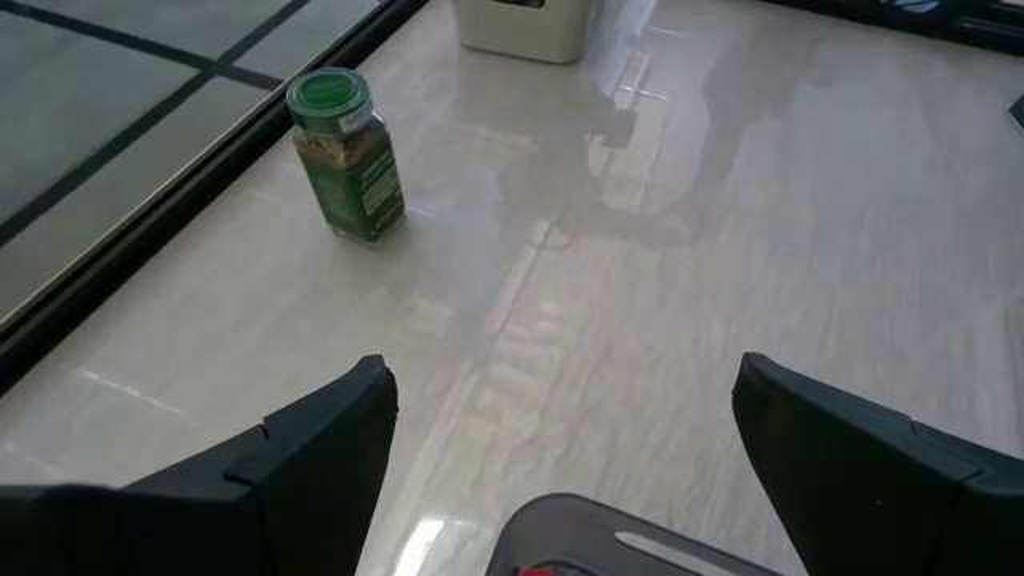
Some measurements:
Q: If this photo were flipped horizontally, which side would the green-lidded jar be on, right or left?
A: right
Q: Would turning the camera left swing it away from or toward the green-lidded jar?
A: toward
